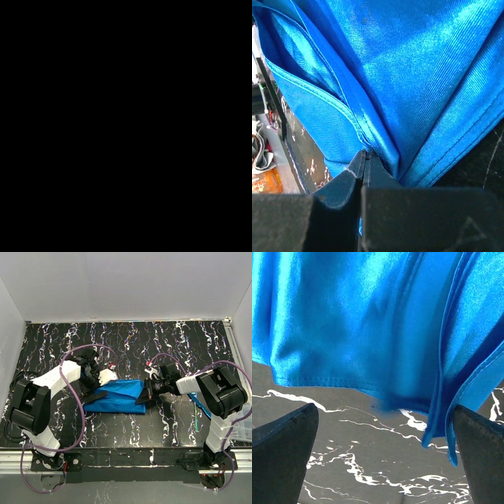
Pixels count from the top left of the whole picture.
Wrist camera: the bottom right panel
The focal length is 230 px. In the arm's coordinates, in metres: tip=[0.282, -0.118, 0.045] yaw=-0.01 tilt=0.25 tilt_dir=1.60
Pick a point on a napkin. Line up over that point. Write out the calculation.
Napkin: pixel (379, 320)
Going straight down, the gripper lands at: (385, 385)
Error right in the image ≈ -0.003 m
Error up in the image ≈ 0.049 m
Image right, in the arm's axes = (cos(yaw), sin(yaw)) = (cos(-0.01), sin(-0.01)) = (1.000, -0.010)
Image up, in the arm's axes = (-sin(yaw), cos(yaw)) = (0.010, 1.000)
Move = error right * image right + error up * image up = -0.003 * (1.000, -0.010) + 0.049 * (0.010, 1.000) = (-0.003, 0.049) m
Target = tip + move = (0.282, -0.118) + (-0.003, 0.049) = (0.279, -0.069) m
Length of the move = sqrt((-0.003)^2 + 0.049^2) = 0.049 m
Already lined up (within 0.02 m)? 0.049 >= 0.02, so no
